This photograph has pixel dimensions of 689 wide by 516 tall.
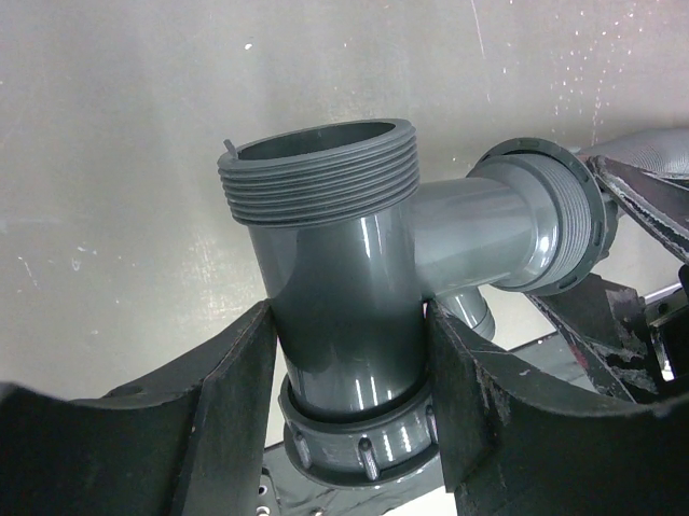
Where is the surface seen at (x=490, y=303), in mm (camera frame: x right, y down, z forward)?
(133, 41, 381)

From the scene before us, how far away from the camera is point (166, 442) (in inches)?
2.45

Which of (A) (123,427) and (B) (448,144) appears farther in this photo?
(B) (448,144)

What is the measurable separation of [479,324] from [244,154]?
0.11 metres

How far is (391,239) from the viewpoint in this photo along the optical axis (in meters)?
0.11

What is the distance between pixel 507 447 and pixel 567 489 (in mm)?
14

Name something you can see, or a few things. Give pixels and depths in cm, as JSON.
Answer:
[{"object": "dark grey branch fitting", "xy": [349, 268], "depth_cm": 11.0}]

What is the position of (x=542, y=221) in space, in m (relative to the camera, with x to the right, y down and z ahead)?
(0.072, -0.013, 0.152)

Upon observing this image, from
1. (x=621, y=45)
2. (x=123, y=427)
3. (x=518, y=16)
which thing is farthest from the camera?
(x=621, y=45)

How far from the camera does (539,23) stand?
12.82 inches

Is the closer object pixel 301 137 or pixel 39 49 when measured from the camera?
pixel 301 137

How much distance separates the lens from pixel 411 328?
127 millimetres

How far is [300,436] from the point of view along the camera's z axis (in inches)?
5.21

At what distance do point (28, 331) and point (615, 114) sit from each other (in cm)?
48.8

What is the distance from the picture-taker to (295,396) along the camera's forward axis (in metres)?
0.14

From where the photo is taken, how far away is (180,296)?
0.28 m

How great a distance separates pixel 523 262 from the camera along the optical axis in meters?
0.15

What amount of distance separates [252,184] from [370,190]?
2.8 centimetres
